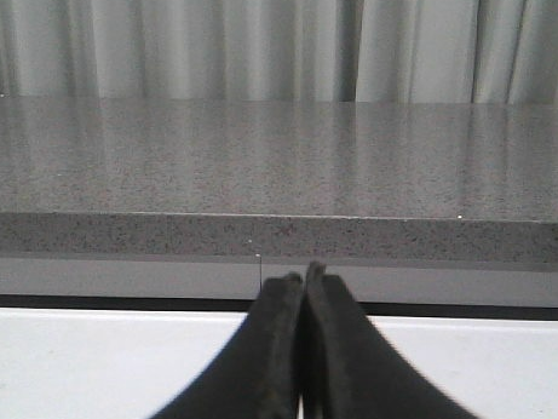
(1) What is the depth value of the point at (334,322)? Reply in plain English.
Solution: From where the picture was taken, the point at (334,322) is about 100 mm away.
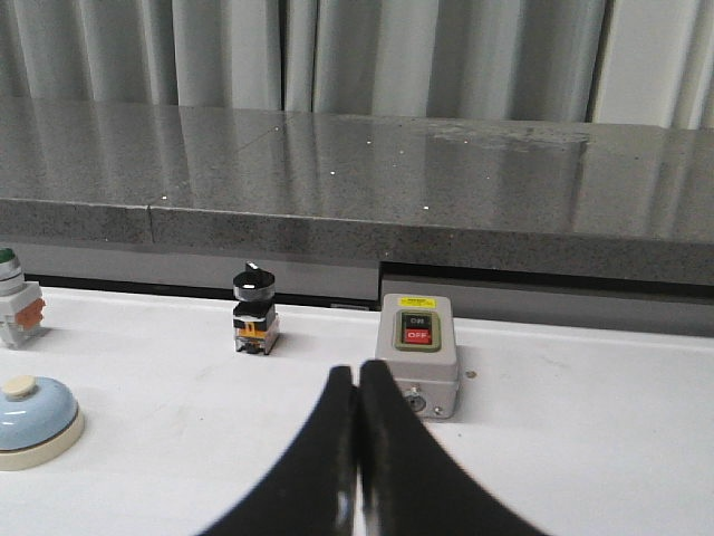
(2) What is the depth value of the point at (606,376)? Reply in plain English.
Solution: From where the picture was taken, the point at (606,376) is about 447 mm away.
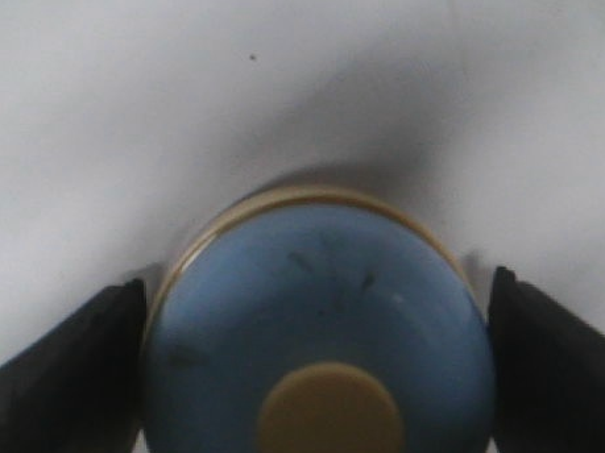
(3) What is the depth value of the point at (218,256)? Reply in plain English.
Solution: From where the picture was taken, the point at (218,256) is about 99 mm away.
